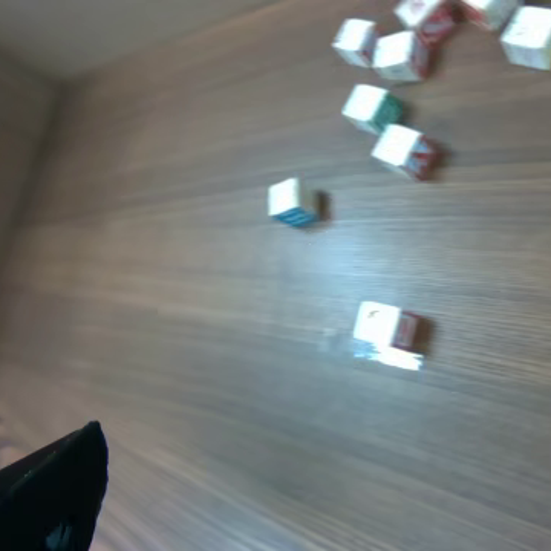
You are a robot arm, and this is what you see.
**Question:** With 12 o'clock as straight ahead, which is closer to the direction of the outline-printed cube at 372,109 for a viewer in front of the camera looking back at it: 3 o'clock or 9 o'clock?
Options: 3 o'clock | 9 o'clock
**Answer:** 9 o'clock

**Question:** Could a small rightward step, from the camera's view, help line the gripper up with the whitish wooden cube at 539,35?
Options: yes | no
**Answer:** yes

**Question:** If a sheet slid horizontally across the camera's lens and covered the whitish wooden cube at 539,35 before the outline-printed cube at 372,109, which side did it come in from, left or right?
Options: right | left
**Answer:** right

